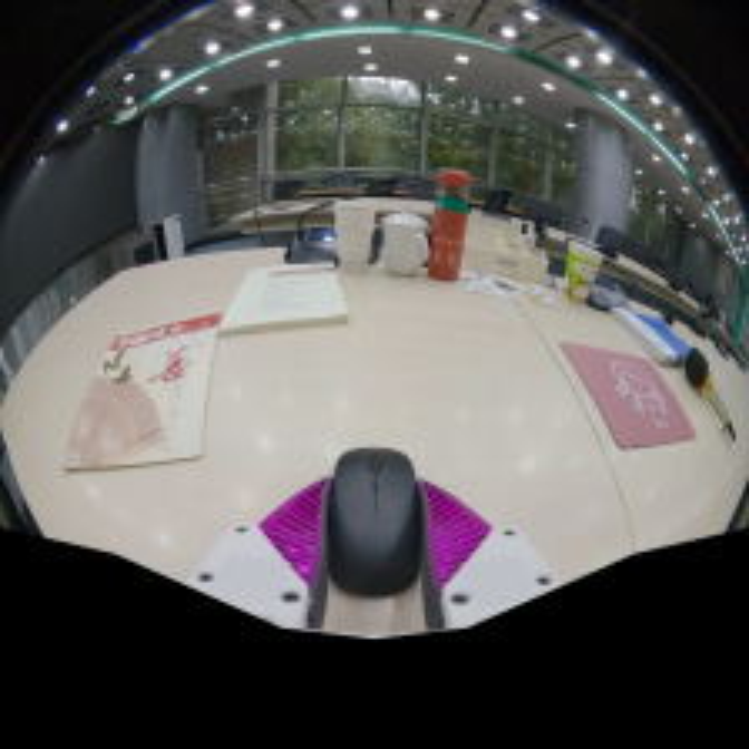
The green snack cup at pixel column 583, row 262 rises 12.9 cm from the table.
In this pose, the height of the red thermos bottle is 20.8 cm.
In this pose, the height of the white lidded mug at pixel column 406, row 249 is 11.5 cm.
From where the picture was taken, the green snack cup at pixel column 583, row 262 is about 45.7 cm away.
